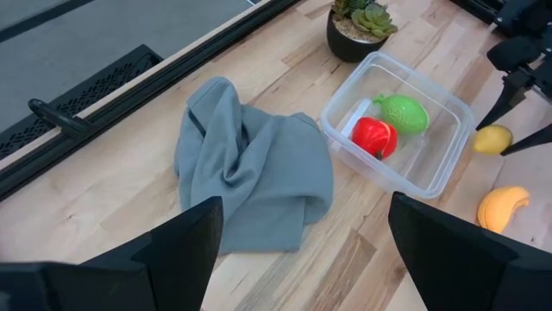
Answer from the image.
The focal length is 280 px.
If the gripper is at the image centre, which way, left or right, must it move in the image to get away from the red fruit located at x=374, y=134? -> left
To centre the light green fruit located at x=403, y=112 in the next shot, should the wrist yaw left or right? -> right
